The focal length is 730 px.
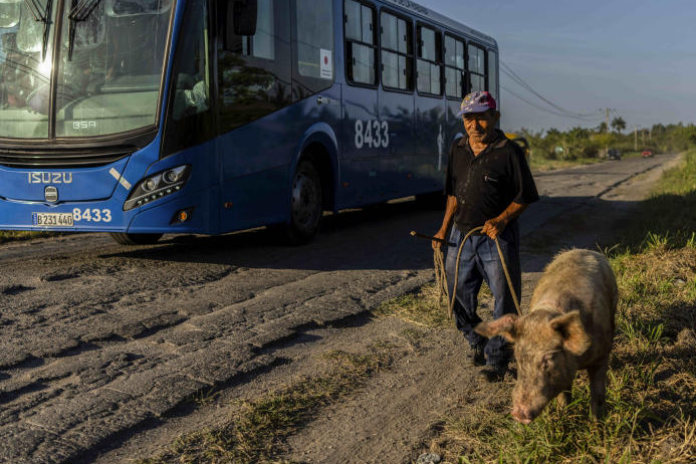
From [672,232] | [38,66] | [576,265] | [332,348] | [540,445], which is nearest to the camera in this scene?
[540,445]

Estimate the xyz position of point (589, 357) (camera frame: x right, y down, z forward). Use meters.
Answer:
(1.13, 0.59, 3.41)

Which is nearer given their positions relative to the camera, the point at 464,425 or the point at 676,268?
the point at 464,425

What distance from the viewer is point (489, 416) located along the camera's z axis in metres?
3.87

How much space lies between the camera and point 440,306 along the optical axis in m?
6.34

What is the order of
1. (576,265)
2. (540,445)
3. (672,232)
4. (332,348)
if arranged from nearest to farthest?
(540,445) < (576,265) < (332,348) < (672,232)

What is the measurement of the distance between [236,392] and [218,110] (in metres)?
3.88

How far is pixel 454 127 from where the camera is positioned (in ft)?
47.4

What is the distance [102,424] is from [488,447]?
1907 mm

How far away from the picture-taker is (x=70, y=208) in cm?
725

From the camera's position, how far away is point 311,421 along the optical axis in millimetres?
3829

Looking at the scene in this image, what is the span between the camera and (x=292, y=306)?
6.23 m

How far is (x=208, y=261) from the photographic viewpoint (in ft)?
26.8

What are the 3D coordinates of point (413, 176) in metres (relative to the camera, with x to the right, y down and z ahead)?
(1.15, -0.98, 12.70)

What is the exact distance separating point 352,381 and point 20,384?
1.92m

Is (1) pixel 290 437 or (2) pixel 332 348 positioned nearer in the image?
(1) pixel 290 437

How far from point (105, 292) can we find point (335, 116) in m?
4.54

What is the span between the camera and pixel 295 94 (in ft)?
29.4

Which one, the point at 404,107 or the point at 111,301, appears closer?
the point at 111,301

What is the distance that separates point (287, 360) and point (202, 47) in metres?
3.77

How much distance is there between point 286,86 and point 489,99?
468 centimetres

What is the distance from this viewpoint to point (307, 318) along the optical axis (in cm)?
586

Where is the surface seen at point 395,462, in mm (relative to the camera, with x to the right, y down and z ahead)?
(217, 1056, 3370)
